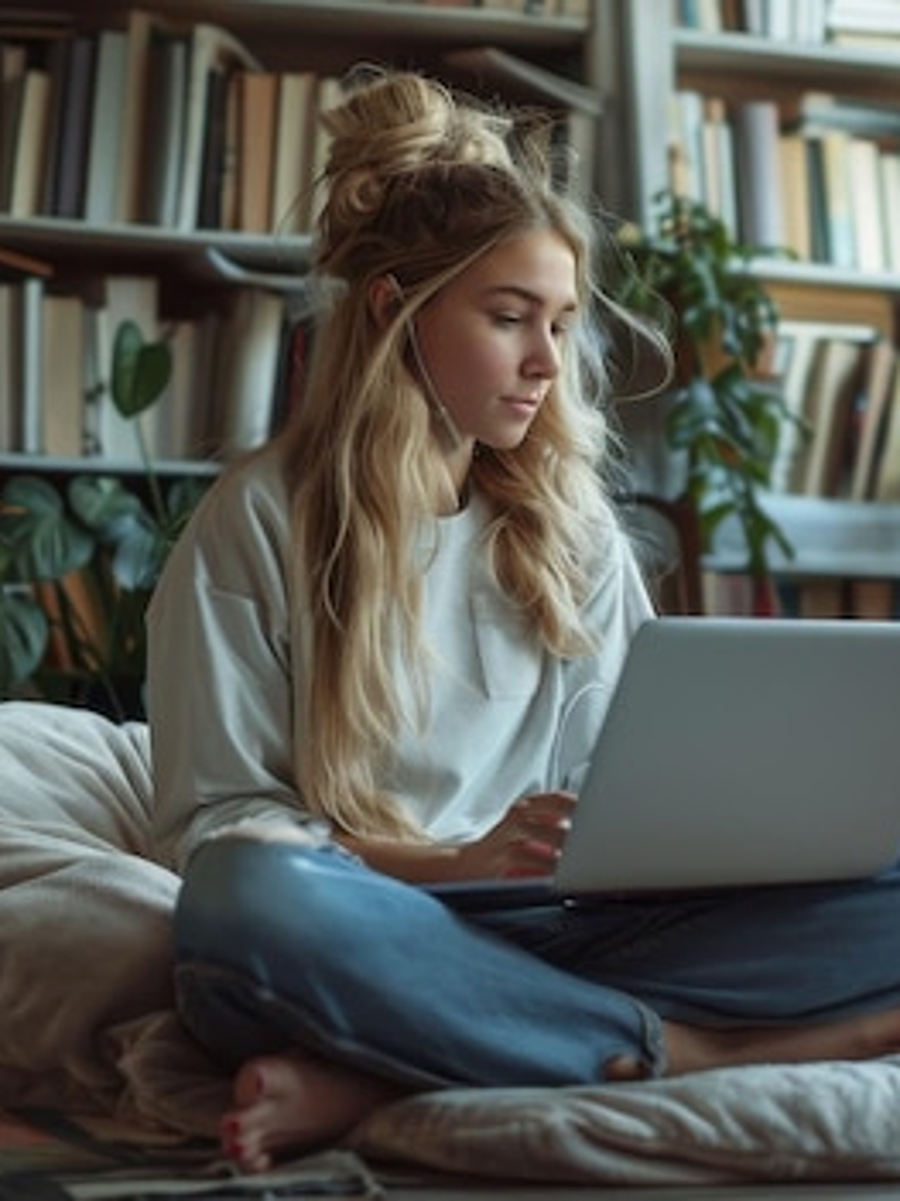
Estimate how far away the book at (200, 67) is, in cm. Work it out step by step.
Opposite edges: (212, 25), (194, 229)
Physical span ≈ 30.3 cm
Span in the image = √((212 − 194)² + (229 − 25)²) = 205 px
Focal length ≈ 3090 px
Depth = focal length × physical span / span in the image = 3090 × 30.3 / 205 = 456.7 cm
